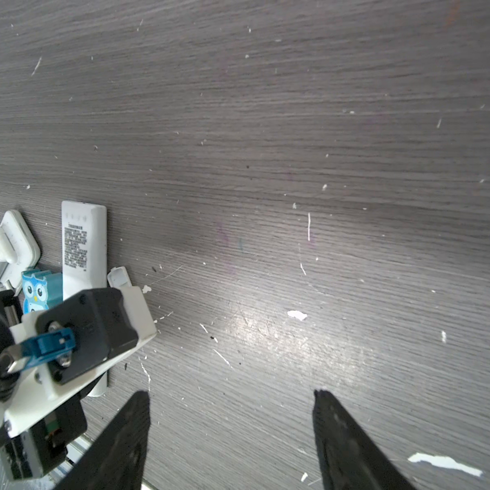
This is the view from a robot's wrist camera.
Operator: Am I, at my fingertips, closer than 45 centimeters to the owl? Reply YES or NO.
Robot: YES
